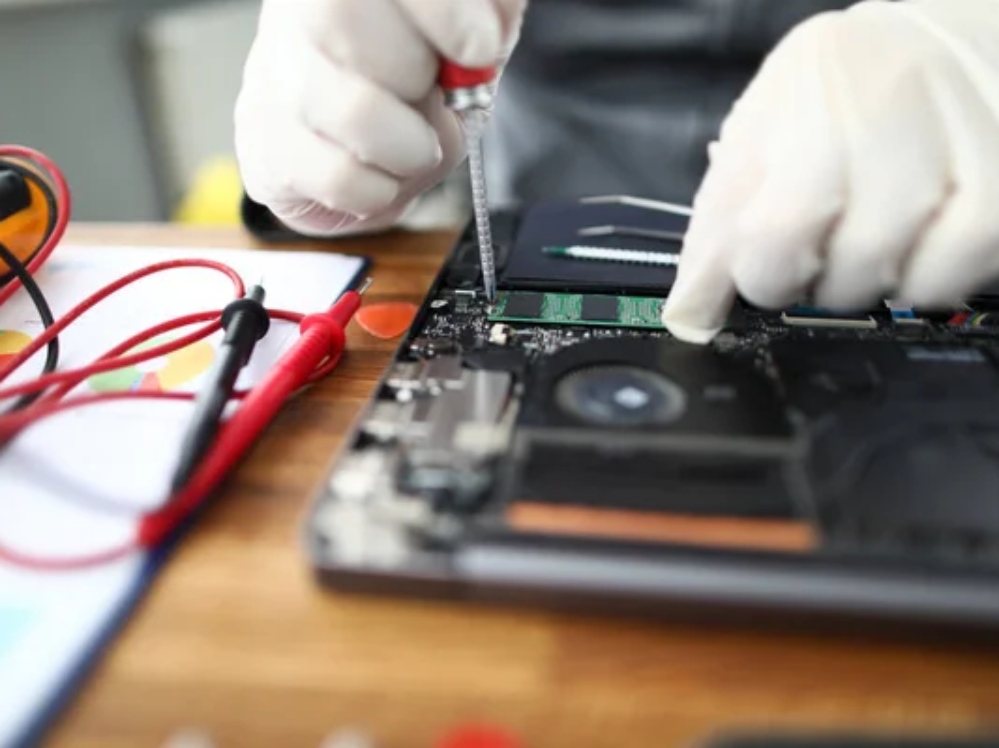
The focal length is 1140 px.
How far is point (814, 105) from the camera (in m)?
0.355
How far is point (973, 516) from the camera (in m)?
0.296
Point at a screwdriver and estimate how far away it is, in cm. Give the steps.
Location: (473, 111)
Edges: (465, 68), (492, 302)
Apparent size = √((492 - 465)² + (302 - 68)²) = 236 px
Real size ≈ 8.3 cm
Distance = focal length · real size / apparent size = 1140 · 8.3 / 236 = 40.1 cm
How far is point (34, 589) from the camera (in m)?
0.312
